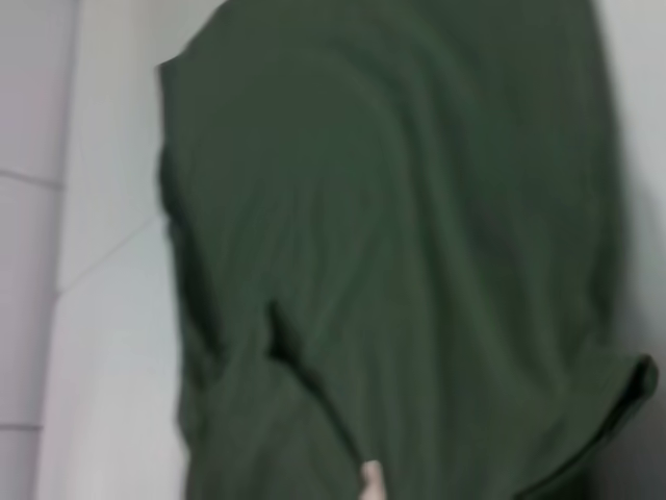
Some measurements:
<question>I need the actual distance from pixel column 410, row 468 to pixel column 568, row 32, not the on-screen one. Tell me briefly.</question>
<answer>25.1 centimetres</answer>
<question>Need the camera-distance difference: pixel column 195, row 351 minus pixel column 511, row 230. Tell me briefly.</question>
<answer>The gap is 23.0 centimetres.</answer>
<question>Need depth of pixel column 487, row 288 from the camera. Tell me briefly.</question>
<answer>Maybe 33.6 centimetres.</answer>
<question>Report the depth value at pixel column 67, row 426. Tell me briefly.</question>
<answer>That's 85.3 centimetres.</answer>
<question>what is distance of pixel column 410, row 468 to the camera
Tell me briefly.</question>
<answer>Roughly 35.4 centimetres from the viewpoint.</answer>
